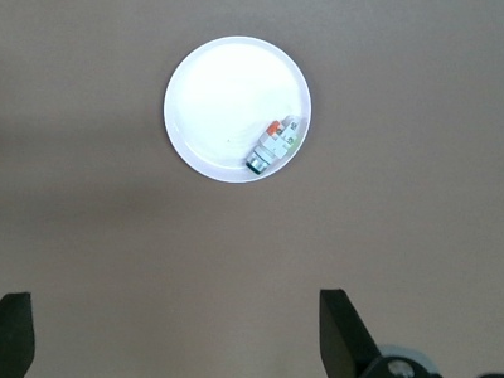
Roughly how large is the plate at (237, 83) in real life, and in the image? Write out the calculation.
Physical size ≈ 18.5 cm
Opposite edges: (164, 109), (310, 109)
Size in the image = 310 - 164 = 146 px
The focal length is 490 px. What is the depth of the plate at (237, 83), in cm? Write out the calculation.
Distance = focal length × physical size / size in the image = 490 × 18.5 / 146 = 62.1 cm
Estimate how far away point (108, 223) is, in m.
0.647
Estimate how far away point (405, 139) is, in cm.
63.6
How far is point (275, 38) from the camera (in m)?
0.617
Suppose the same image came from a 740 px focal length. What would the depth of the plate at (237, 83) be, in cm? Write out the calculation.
Distance = focal length × physical size / size in the image = 740 × 18.5 / 146 = 93.8 cm
